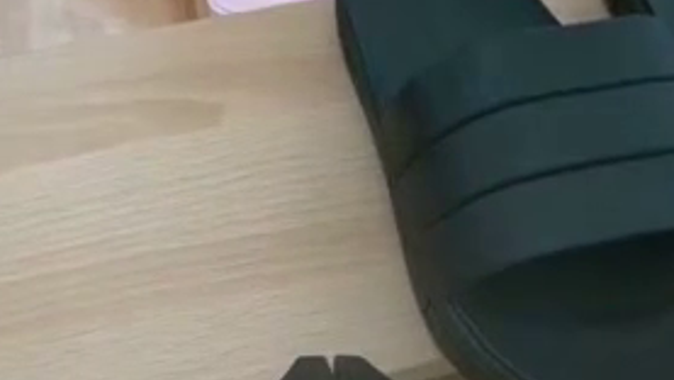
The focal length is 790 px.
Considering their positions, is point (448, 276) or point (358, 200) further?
point (358, 200)

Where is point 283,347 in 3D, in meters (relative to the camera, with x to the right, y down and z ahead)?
(-0.017, 0.049, 0.246)

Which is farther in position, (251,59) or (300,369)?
(251,59)

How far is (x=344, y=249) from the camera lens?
274 millimetres

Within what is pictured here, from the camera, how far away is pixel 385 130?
0.285 metres

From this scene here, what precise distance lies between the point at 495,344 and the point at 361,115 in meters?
0.120

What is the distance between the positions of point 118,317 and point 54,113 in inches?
4.09

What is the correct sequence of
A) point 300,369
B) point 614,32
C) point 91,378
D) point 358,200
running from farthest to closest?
1. point 358,200
2. point 614,32
3. point 91,378
4. point 300,369

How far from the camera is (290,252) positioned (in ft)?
0.890

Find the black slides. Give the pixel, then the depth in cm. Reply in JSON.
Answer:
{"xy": [587, 169], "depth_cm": 23.4}

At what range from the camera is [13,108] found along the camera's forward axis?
12.33 inches

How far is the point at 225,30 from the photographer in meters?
0.351

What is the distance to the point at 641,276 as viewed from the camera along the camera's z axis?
246 mm

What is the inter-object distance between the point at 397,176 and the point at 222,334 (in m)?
0.080

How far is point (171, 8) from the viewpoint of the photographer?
443mm

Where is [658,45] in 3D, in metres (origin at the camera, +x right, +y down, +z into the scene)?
(0.098, -0.044, 0.258)

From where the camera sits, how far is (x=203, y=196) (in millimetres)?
286

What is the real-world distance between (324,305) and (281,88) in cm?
10.7
